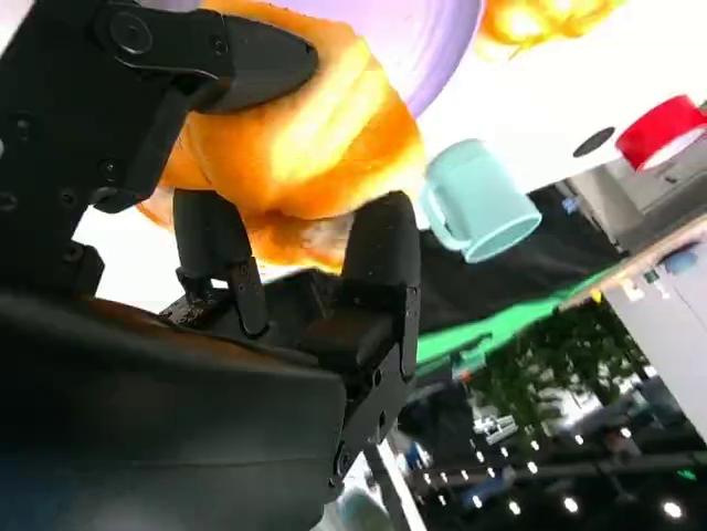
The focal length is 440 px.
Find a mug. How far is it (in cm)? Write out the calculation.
Pixel: (475, 199)
Opposite edges: (433, 234), (510, 174)
Size in pixels = √((510 - 433)² + (234 - 174)²) = 98 px
Physical size ≈ 9.5 cm
Distance = focal length · physical size / size in pixels = 440 · 9.5 / 98 = 42.7 cm
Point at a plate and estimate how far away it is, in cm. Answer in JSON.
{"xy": [425, 45], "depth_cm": 25.7}
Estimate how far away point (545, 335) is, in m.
3.48
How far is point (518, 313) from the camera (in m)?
0.97
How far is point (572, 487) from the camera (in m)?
3.82
